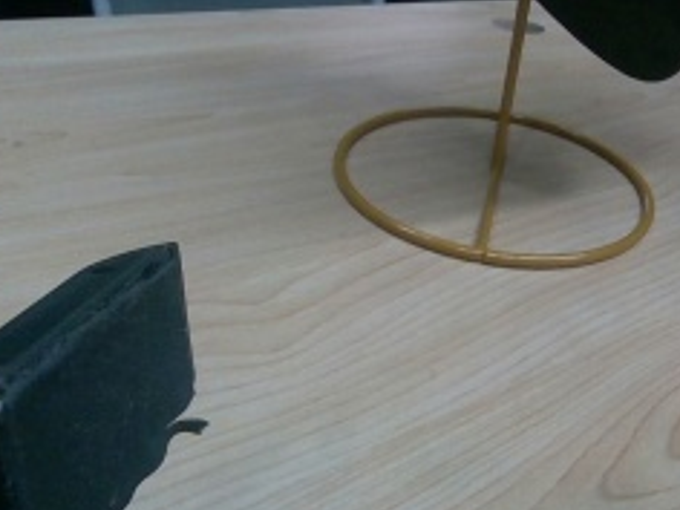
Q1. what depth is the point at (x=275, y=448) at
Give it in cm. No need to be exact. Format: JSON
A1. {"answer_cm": 18}

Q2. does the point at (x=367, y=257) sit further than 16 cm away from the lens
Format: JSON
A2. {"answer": true}

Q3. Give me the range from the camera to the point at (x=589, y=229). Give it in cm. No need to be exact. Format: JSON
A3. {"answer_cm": 27}

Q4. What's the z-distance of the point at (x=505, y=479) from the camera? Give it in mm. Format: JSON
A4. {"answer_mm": 167}

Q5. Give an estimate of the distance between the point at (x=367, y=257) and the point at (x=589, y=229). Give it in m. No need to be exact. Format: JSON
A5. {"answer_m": 0.11}

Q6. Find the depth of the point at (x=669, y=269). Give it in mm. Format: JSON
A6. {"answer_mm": 250}

